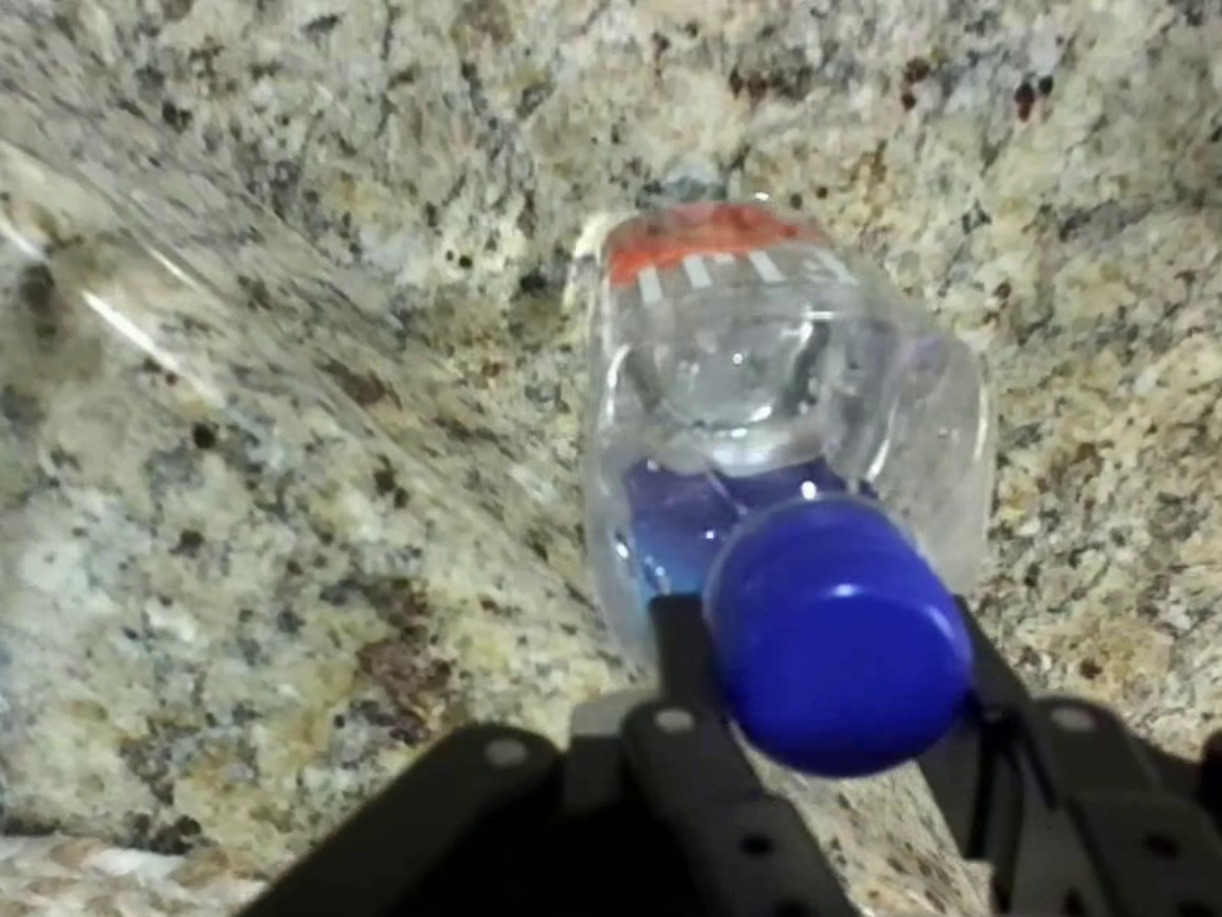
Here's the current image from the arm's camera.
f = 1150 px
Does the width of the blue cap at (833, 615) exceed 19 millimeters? yes
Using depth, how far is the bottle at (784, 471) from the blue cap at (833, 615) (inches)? Straight line: 1.9 inches.
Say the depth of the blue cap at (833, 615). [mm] I'd estimate 134 millimeters.
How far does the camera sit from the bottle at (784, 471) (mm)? Somewhere near 179 millimeters.
